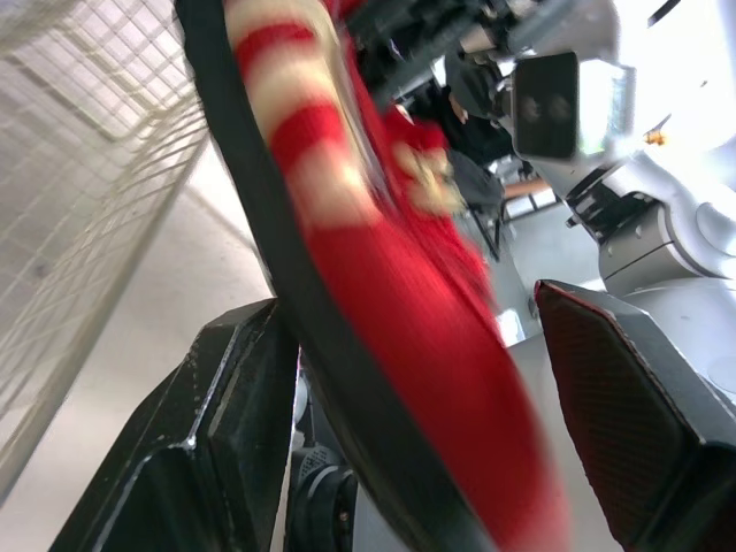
**Question:** Which of pixel x=204, y=208 or pixel x=297, y=219 is the shorter distance from the camera?
**Answer:** pixel x=297, y=219

**Question:** Which of pixel x=515, y=450 or pixel x=438, y=199 is the shorter distance from the camera?
**Answer:** pixel x=515, y=450

**Question:** Which of pixel x=674, y=224 or pixel x=513, y=76 is the shorter distance from the camera?
**Answer:** pixel x=513, y=76

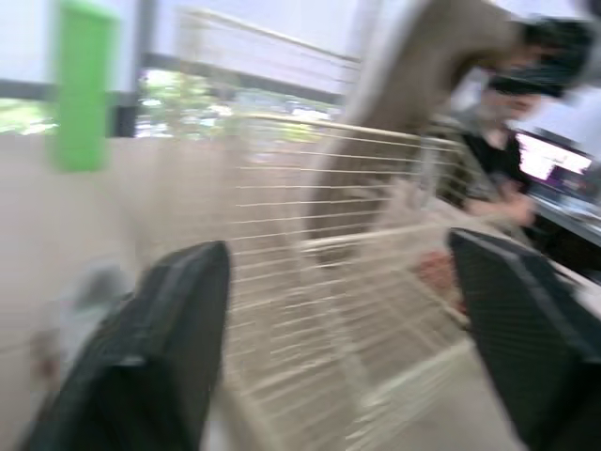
**Question:** Which of pixel x=296, y=392 or pixel x=515, y=250 is the shorter distance from the camera?
**Answer:** pixel x=515, y=250

**Question:** Which of pixel x=43, y=357 or pixel x=477, y=313 is the shorter distance from the camera?
**Answer:** pixel x=477, y=313

**Question:** Which of pixel x=504, y=251 or pixel x=141, y=27 is the shorter distance from the camera?
**Answer:** pixel x=504, y=251

